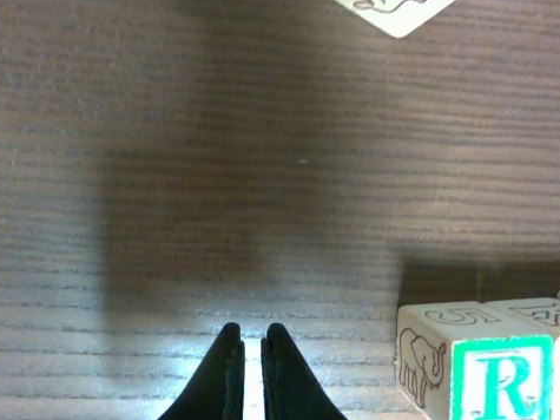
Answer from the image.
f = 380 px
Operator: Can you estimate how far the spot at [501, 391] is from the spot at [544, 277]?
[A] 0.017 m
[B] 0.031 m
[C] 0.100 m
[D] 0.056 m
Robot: D
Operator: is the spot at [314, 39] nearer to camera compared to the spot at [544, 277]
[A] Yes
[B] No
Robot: A
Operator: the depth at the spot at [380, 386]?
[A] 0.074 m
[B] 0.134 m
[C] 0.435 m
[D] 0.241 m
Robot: B
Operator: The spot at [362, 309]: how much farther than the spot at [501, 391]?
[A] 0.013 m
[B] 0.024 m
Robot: B
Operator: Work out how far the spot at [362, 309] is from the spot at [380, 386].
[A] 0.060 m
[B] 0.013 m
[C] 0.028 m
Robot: C
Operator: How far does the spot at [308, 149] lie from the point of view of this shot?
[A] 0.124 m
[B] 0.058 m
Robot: A
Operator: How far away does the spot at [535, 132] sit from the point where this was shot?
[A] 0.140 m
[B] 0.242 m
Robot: A
